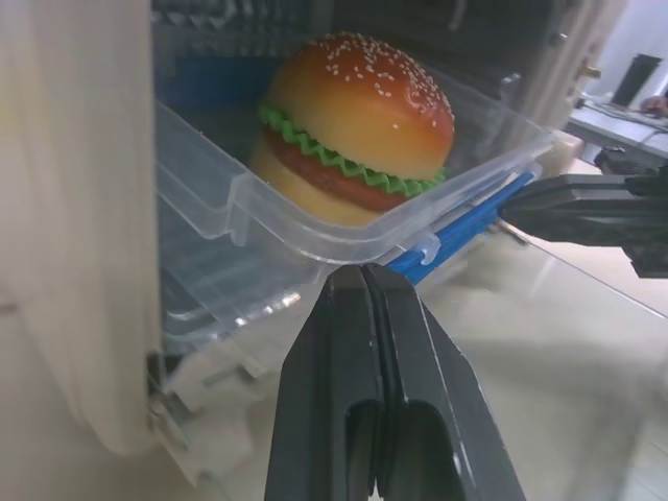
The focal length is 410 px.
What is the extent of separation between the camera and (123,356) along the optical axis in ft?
0.371

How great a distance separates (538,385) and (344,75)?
0.180 meters

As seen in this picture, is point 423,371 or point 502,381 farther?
point 502,381

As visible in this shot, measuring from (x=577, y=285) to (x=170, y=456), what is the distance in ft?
0.946

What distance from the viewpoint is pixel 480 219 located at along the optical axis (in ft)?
0.656

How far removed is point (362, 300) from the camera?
75 millimetres

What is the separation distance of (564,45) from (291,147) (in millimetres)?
176

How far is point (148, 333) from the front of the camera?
0.109m

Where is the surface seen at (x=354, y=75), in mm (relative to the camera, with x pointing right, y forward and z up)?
(8, 164, 71)

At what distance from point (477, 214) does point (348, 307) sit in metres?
0.142

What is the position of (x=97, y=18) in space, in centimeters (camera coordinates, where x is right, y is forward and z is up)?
(-3.9, 6.7, 3.9)

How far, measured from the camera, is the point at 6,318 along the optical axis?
17.0 centimetres

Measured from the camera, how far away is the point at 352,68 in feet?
0.544

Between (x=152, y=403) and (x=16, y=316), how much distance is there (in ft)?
0.302

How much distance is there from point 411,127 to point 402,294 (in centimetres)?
11.1

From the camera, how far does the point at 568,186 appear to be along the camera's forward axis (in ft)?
0.667

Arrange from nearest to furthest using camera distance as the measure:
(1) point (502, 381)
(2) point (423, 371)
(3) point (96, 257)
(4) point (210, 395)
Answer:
1. (2) point (423, 371)
2. (3) point (96, 257)
3. (4) point (210, 395)
4. (1) point (502, 381)

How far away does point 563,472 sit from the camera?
17.5 centimetres

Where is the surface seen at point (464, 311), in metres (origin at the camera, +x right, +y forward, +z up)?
(0.078, 0.244, -0.035)

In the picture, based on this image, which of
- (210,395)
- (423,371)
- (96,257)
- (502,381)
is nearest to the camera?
(423,371)

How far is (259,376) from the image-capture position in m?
0.142

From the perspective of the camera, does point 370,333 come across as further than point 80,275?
No

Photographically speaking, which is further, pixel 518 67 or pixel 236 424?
pixel 518 67
